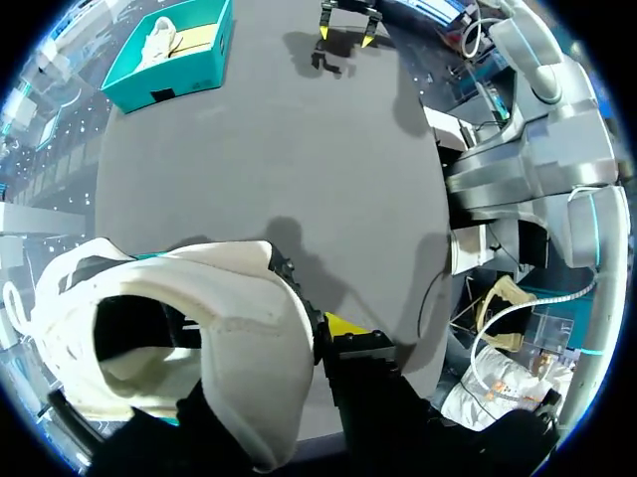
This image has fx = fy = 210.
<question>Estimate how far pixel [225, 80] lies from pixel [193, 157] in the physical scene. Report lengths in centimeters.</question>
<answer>~23 cm</answer>
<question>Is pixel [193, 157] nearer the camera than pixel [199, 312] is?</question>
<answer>Nope.</answer>
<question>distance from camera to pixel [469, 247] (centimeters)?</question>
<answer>It's about 83 cm away.</answer>
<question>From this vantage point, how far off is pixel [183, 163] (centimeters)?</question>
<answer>Approximately 38 cm.</answer>
